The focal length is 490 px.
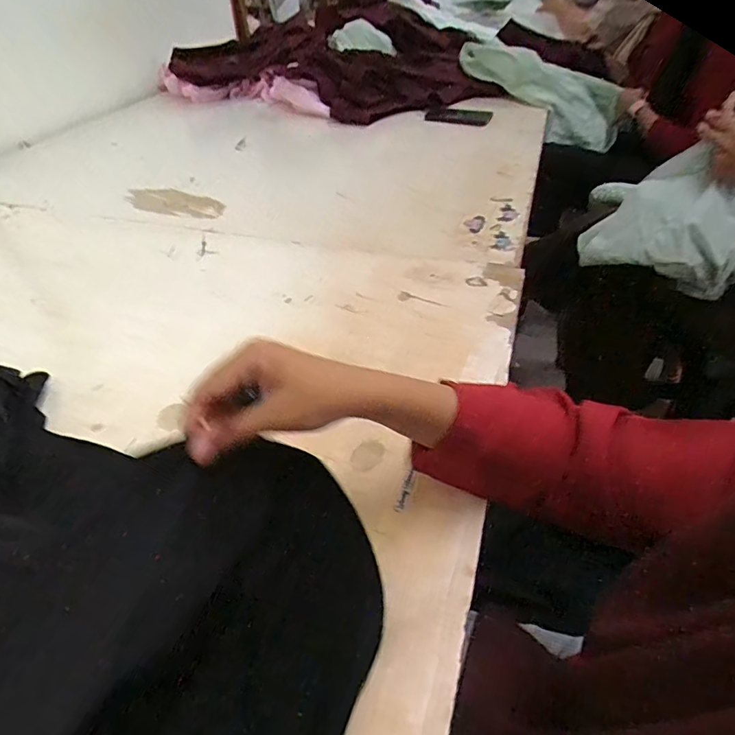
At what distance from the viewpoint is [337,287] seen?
68.8 centimetres

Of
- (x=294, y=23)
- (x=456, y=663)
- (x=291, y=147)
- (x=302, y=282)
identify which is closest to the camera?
(x=456, y=663)

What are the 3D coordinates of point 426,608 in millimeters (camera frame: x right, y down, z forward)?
(44, 182, 370)

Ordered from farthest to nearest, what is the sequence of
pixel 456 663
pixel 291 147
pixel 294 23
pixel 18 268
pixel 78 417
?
pixel 294 23 → pixel 291 147 → pixel 18 268 → pixel 78 417 → pixel 456 663

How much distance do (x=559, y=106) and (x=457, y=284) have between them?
0.80 meters

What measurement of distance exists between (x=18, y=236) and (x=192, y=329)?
428 millimetres

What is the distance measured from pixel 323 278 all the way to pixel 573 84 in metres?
0.92

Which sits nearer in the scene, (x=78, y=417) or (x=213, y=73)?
(x=78, y=417)

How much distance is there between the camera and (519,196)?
0.88 m

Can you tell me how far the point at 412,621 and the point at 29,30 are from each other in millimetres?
1608

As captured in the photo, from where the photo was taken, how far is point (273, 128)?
1.34 metres

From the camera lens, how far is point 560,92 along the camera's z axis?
1.16m

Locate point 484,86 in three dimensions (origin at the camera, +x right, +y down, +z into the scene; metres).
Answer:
(0.279, -0.668, 1.174)

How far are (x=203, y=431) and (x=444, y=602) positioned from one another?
0.23 metres

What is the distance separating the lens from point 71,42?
1282 mm

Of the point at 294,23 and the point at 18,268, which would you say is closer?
the point at 18,268

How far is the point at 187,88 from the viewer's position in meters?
1.45

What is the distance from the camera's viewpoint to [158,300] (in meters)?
0.72

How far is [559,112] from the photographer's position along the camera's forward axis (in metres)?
1.21

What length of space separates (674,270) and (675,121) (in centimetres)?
57.5

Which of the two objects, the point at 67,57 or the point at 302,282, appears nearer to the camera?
the point at 302,282

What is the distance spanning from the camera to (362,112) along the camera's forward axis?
121.4 cm

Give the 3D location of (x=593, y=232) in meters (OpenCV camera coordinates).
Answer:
(0.400, -0.239, 0.871)
